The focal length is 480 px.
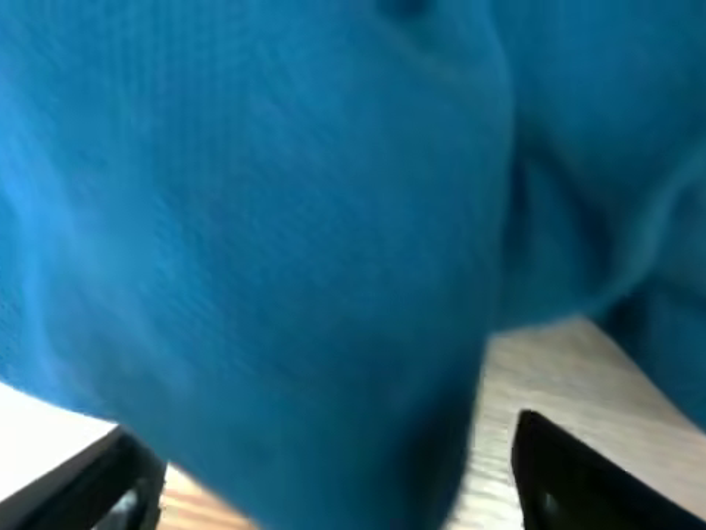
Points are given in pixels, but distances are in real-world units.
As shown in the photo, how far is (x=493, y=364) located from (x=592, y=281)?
3.3 centimetres

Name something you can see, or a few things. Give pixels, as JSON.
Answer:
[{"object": "blue fabric", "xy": [240, 192]}]

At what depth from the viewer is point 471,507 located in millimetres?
138

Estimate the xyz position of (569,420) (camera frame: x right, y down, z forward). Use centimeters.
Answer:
(6.2, 4.4, 13.6)

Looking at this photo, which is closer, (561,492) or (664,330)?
(561,492)

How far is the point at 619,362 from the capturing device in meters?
0.133

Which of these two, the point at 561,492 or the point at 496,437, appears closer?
the point at 561,492

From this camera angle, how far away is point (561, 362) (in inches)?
5.20

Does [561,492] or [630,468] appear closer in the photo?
[561,492]

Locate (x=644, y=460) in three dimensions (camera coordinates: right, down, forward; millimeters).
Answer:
(86, 58, 141)

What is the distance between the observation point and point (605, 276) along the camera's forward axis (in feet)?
0.393

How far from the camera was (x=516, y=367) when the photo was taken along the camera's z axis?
0.431 ft

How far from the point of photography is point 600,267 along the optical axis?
119 mm

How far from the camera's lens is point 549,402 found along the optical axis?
13.4cm

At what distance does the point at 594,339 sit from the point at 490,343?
29 mm

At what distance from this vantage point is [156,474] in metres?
0.091

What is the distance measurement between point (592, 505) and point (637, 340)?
0.244ft

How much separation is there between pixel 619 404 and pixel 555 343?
0.093 ft
